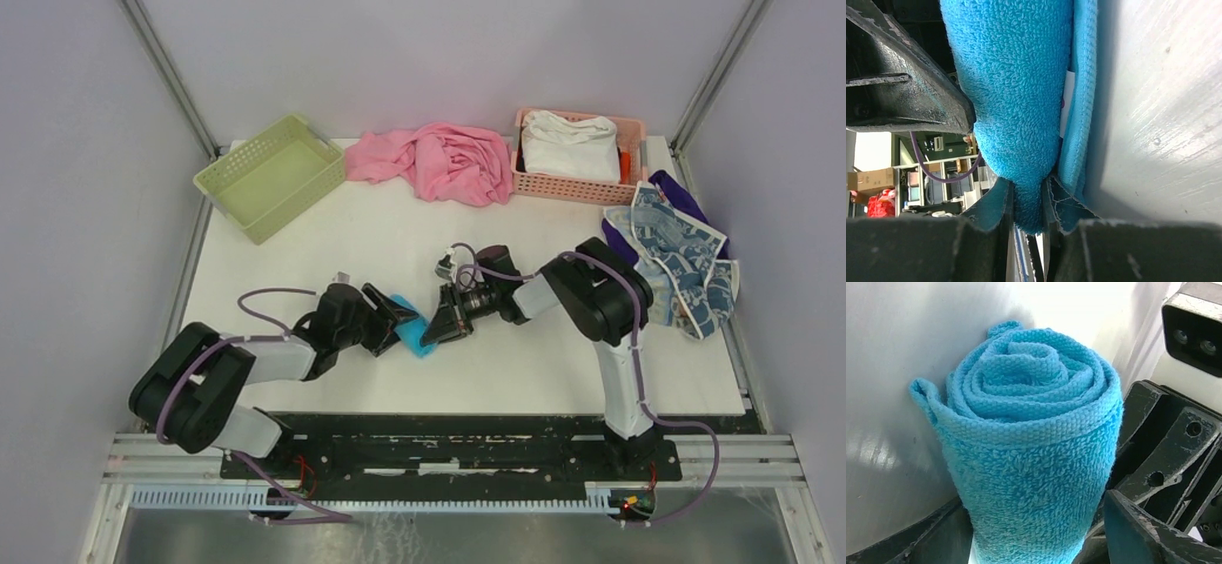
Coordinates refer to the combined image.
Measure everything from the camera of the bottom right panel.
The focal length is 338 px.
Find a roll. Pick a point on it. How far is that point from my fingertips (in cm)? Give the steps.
Where the fingertips would meet: at (1037, 497), depth ~ 14.9 cm
Roll: at (1032, 454), depth ~ 9.4 cm
Forward = object depth - fingertip depth = 9.4 - 14.9 = -5.5 cm
Right of the fingertips ~ 0.0 cm
Down from the fingertips ~ -1.9 cm
Straight-line distance = sqrt(forward**2 + right**2 + down**2) = sqrt((-5.5)**2 + 0.0**2 + (-1.9)**2) = 5.8 cm
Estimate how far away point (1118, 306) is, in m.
0.190
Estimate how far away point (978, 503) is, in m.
0.113
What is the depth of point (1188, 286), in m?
0.179
